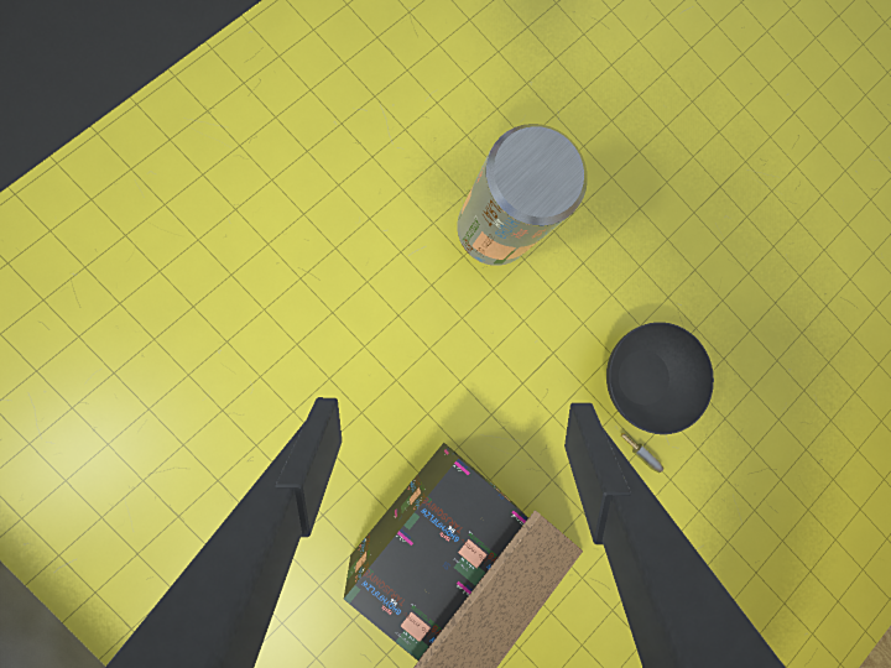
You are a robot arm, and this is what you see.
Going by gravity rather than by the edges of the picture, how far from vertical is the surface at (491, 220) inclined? 0 deg
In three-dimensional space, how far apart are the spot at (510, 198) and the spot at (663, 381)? 0.238 m
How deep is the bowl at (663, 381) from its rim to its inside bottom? 0.028 m
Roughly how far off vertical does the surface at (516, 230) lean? 0 deg
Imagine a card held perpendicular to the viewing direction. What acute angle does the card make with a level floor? 9 deg
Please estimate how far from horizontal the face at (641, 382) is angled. 0 deg
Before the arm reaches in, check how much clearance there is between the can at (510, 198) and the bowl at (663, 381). 0.106 m
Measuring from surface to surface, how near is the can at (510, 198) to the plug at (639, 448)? 0.175 m
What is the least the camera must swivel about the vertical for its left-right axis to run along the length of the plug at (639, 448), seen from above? 42 deg
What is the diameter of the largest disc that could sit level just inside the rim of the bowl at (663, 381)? 0.090 m
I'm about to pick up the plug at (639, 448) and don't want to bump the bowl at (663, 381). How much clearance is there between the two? 0.015 m
